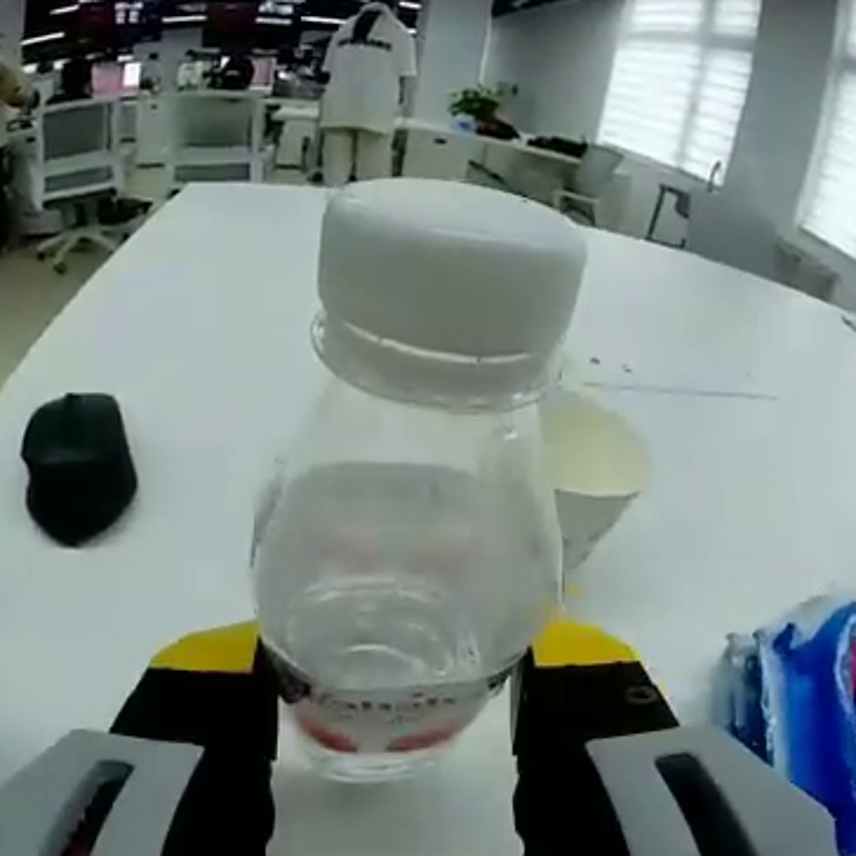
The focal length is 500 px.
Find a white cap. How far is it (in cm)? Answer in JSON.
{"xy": [447, 278], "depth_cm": 5.0}
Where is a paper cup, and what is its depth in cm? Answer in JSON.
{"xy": [593, 452], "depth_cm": 19.2}
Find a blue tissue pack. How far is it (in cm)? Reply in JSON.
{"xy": [765, 687], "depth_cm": 13.6}
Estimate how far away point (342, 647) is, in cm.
7.3
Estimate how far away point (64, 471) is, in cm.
19.3
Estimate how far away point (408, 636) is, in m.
0.071
